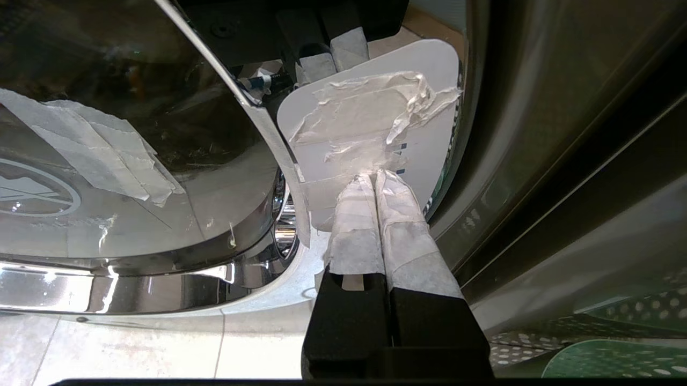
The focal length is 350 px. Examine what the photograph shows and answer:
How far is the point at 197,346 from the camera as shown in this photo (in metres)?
0.66

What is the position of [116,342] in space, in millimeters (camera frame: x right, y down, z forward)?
(-452, 293, 671)

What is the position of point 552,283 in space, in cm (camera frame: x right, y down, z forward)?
(17.2, 7.5, 28.4)

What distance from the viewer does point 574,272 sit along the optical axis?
0.25 metres

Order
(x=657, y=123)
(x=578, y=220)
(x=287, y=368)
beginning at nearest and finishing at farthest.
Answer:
(x=657, y=123) < (x=578, y=220) < (x=287, y=368)

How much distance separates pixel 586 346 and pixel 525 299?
0.09 m

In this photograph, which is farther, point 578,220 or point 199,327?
point 199,327

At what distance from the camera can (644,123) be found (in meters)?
0.15

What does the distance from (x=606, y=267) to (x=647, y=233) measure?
0.06 metres

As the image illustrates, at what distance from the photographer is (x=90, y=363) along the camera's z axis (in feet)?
2.15

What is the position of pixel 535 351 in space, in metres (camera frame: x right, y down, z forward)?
(0.233, 0.193, 0.416)

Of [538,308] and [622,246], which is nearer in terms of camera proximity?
[622,246]

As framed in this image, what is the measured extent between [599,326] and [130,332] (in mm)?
773

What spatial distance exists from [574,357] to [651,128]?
296mm

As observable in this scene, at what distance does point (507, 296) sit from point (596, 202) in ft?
0.60

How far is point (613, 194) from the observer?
0.597 feet

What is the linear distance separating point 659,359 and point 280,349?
55.2cm

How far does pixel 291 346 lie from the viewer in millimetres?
652

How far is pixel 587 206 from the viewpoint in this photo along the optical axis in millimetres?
201

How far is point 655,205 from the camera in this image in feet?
0.55

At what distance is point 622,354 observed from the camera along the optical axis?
34.5 centimetres

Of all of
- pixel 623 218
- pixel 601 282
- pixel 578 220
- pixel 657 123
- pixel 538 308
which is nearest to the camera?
pixel 657 123

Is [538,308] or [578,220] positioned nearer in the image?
[578,220]
